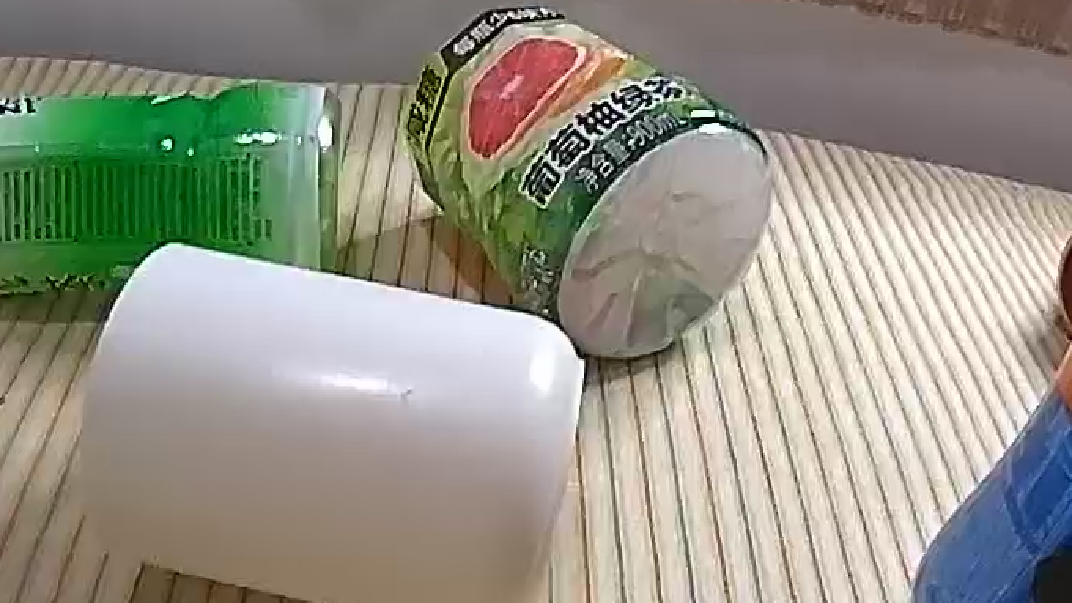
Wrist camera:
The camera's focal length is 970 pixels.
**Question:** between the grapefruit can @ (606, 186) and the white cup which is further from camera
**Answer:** The grapefruit can

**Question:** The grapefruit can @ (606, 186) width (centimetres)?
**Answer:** 7.3 centimeters

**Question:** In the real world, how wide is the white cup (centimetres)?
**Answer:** 6.7 centimeters

